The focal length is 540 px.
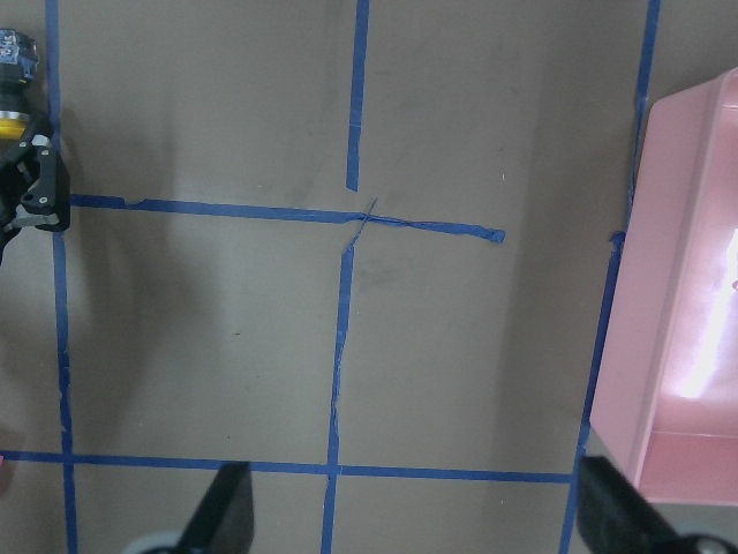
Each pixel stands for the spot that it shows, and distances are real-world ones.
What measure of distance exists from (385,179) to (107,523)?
411 mm

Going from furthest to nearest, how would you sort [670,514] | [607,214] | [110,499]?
[670,514], [110,499], [607,214]

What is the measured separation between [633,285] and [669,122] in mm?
130

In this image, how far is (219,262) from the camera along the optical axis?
45.6 centimetres

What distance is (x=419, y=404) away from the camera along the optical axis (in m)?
0.491

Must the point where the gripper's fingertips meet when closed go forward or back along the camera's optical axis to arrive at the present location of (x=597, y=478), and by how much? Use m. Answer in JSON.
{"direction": "back", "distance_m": 0.027}

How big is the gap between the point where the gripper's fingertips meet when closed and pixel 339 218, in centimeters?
31.4

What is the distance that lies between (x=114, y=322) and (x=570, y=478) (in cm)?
44.4

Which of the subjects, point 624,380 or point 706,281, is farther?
point 706,281

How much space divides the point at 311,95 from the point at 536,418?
0.350 meters

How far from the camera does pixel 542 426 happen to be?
501 millimetres

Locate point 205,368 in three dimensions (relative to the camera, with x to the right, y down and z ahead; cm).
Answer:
(-14.6, 8.0, 47.5)

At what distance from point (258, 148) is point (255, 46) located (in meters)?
0.078

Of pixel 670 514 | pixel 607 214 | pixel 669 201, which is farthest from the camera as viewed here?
pixel 670 514

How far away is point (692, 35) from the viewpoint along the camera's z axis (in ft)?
1.426

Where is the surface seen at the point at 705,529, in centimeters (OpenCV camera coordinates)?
(33.6, 25.1, 53.4)

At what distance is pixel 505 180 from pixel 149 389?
0.361 meters

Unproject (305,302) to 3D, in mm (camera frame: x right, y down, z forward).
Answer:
(-57, 21, 467)

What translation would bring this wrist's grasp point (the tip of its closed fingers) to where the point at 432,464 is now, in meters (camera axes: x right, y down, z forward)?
(0.047, 0.117, 0.343)

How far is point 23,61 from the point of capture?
39.9 cm

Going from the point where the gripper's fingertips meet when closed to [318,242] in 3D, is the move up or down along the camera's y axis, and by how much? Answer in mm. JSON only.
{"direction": "up", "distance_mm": 88}

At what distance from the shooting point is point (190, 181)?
0.441 metres

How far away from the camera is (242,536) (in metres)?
0.135

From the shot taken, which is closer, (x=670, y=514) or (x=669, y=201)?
(x=669, y=201)

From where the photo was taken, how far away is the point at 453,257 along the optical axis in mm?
464

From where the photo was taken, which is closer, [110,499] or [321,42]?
[321,42]

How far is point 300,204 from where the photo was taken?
44.9 centimetres
